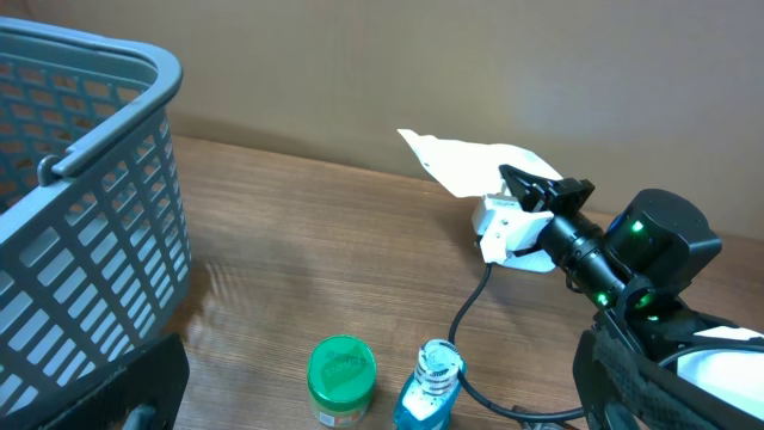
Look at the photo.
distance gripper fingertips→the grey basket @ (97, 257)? ~29.9 cm
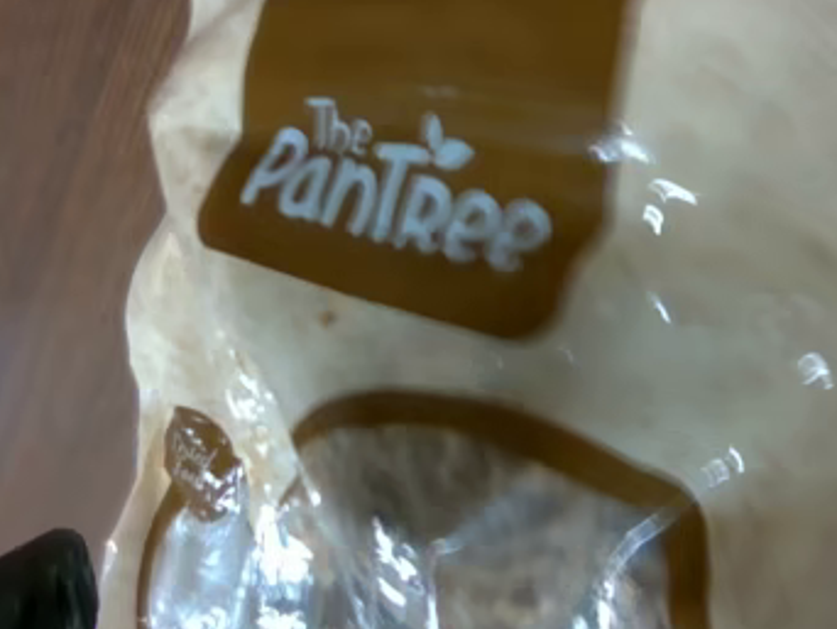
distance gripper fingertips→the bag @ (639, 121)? ~5.7 cm
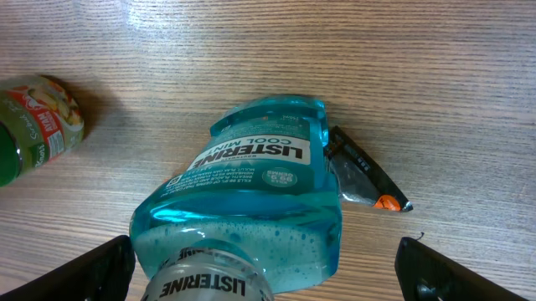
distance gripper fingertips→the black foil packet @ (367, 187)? ~10.5 cm
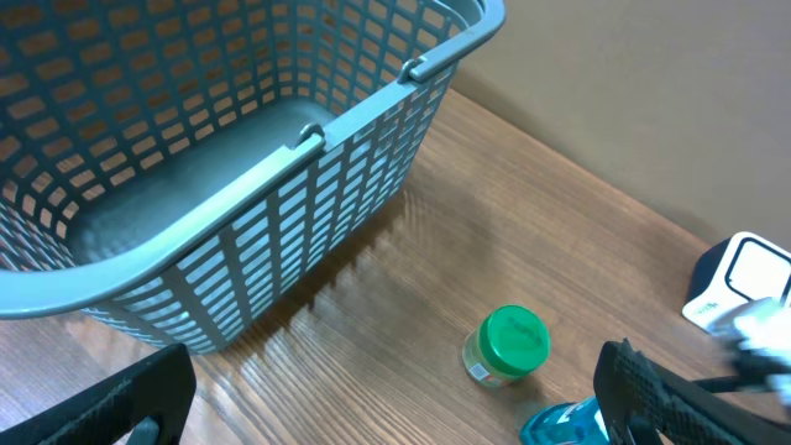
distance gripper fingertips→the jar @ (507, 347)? ~32.1 cm
